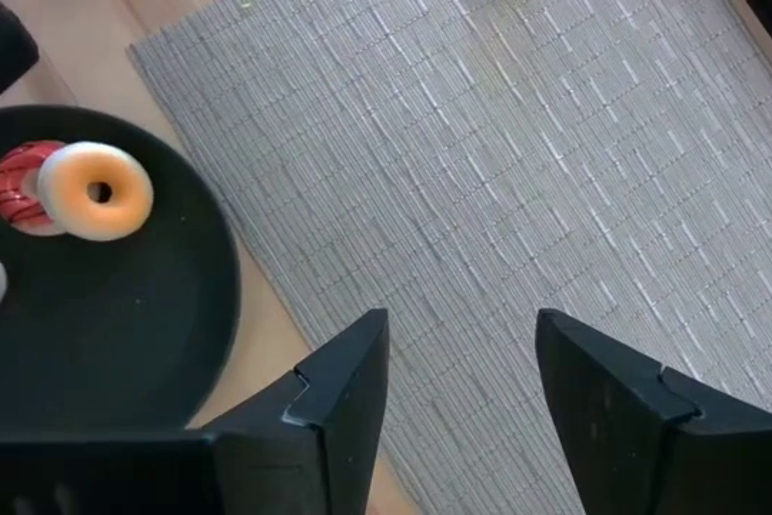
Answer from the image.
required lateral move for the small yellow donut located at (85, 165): left
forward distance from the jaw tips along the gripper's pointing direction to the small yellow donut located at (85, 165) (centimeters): 14.0
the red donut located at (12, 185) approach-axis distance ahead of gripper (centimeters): 13.9
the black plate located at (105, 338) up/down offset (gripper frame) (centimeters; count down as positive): 7.3
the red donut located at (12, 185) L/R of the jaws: left
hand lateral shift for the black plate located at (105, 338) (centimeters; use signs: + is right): -18.6
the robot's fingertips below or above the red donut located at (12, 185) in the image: below
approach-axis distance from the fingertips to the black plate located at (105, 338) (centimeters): 12.3
